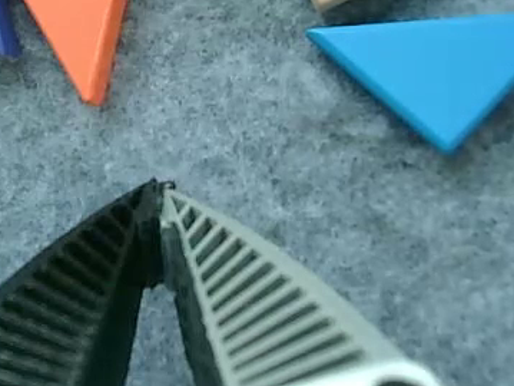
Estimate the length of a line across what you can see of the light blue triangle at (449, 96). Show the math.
True size ≈ 2.3 cm
Edge pixels: (444, 17), (454, 150)
Size in pixels = √((454 − 444)² + (150 − 17)²) = 133 px
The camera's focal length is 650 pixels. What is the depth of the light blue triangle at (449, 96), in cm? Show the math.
Depth = focal length × true size / size in pixels = 650 × 2.3 / 133 = 11.2 cm
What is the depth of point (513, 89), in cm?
11.8
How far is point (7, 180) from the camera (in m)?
0.137
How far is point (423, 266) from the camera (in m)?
0.120
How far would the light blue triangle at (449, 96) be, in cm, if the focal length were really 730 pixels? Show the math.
Depth = focal length × true size / size in pixels = 730 × 2.3 / 133 = 12.6 cm
